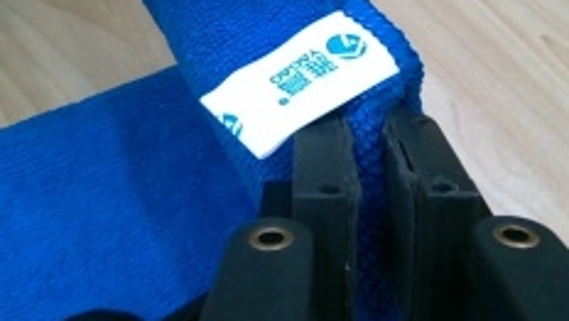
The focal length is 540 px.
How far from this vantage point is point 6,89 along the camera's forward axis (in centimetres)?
21.2

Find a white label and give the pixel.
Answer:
[300,79]

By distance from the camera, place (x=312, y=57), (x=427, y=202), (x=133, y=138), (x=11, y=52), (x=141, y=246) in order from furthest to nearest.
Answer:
(x=11, y=52) > (x=133, y=138) > (x=141, y=246) > (x=312, y=57) > (x=427, y=202)

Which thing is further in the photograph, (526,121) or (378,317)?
(526,121)

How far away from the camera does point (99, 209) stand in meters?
0.19

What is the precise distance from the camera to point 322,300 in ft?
0.25

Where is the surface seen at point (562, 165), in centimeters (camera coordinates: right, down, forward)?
(10.6, 0.2, 19.7)

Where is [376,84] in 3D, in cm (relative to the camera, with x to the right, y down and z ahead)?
(1.6, -1.4, 9.3)

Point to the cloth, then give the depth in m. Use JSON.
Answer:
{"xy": [47, 214], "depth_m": 0.185}

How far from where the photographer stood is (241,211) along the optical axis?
0.18m

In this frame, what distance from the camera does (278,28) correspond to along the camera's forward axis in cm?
11.0

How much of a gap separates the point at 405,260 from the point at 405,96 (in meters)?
0.03

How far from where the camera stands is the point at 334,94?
92 millimetres

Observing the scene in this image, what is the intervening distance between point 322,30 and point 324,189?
0.123 ft

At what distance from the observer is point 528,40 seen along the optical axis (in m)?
0.23

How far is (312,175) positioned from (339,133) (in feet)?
0.05

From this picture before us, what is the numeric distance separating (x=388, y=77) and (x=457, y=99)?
130 millimetres

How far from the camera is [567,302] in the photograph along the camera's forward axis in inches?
2.18

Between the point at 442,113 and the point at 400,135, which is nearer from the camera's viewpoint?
the point at 400,135
